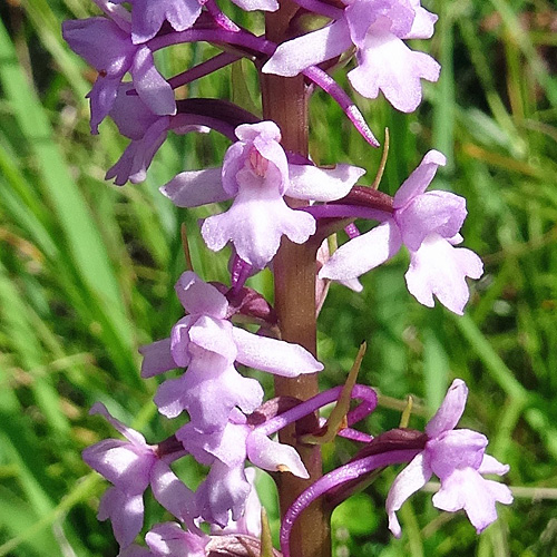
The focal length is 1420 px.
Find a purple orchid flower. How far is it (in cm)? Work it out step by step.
Pixel: (259, 195)
Edges: (176, 204), (363, 170)
Span in the image = sqrt((363 - 176)^2 + (204 - 170)^2) = 190 px
Physical span ≈ 1.1 cm
Distance = focal length * physical span / span in the image = 1420 * 1.1 / 190 = 8.2 cm
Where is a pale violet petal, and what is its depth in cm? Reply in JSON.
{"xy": [256, 226], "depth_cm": 8.0}
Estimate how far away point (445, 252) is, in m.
0.088
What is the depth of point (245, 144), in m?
0.083
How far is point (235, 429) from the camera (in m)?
0.086
